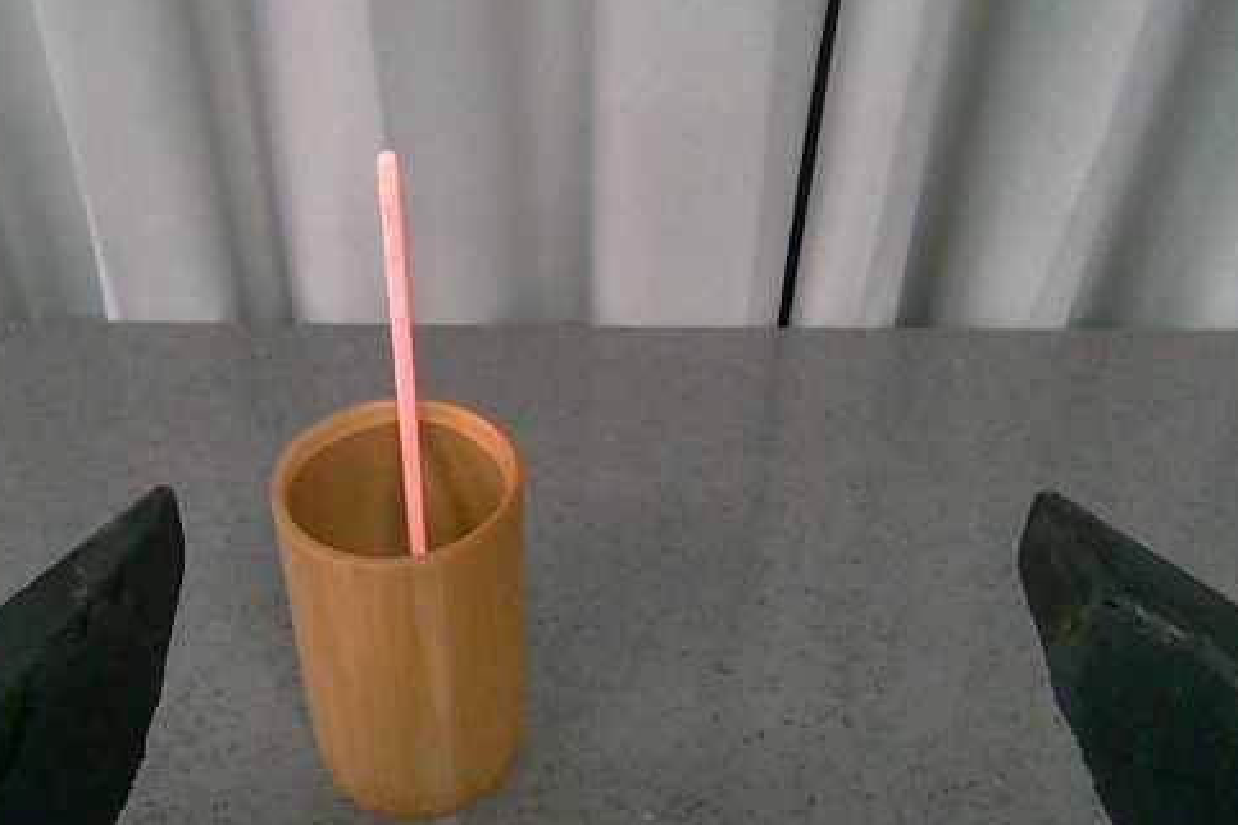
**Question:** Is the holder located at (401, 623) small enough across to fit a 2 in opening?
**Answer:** No

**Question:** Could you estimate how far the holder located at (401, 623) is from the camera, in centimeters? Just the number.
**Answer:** 30.8

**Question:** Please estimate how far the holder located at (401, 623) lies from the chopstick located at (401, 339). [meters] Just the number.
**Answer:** 0.093

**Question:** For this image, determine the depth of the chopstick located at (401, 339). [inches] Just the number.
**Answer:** 13.7

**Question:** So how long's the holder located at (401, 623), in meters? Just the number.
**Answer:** 0.143

